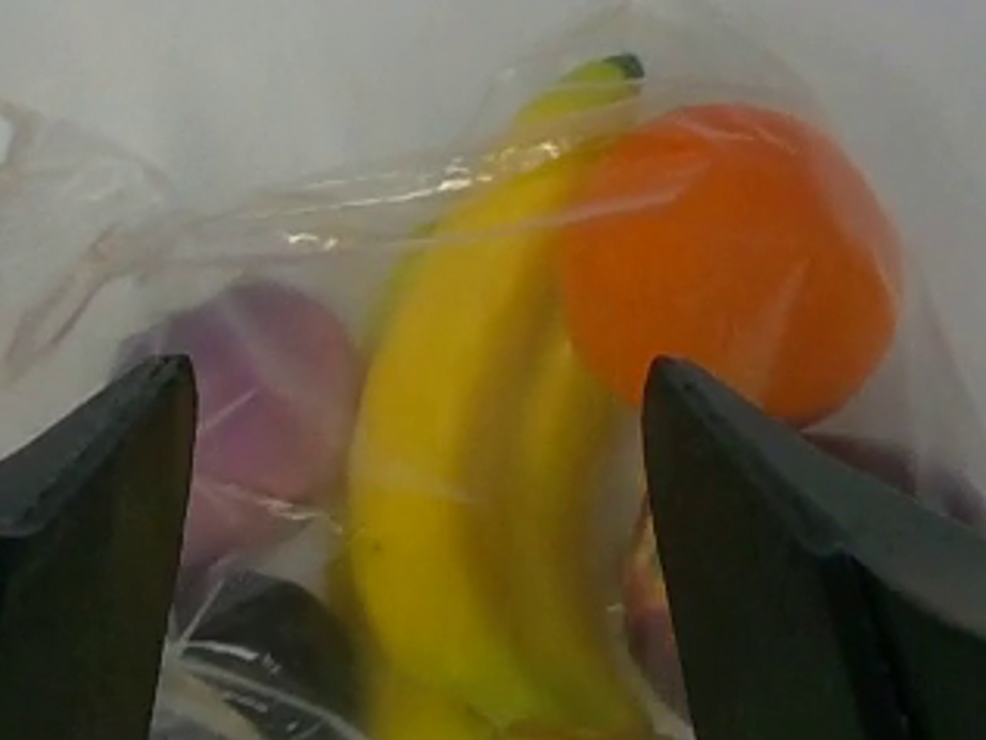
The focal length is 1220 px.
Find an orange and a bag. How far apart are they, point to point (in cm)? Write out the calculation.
Orange: pixel (732, 247), depth ≈ 25.9 cm
Bag: pixel (421, 666), depth ≈ 27.4 cm
Gap across the image ≈ 11.6 cm
Depth gap = 27.4 − 25.9 = 1.5 cm
Total distance = √(gap across the image² + depth gap²) = √(11.6² + 1.5²) = 11.7 cm
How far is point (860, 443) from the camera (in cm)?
31.7
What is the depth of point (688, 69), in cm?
37.1
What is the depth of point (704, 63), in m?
0.370
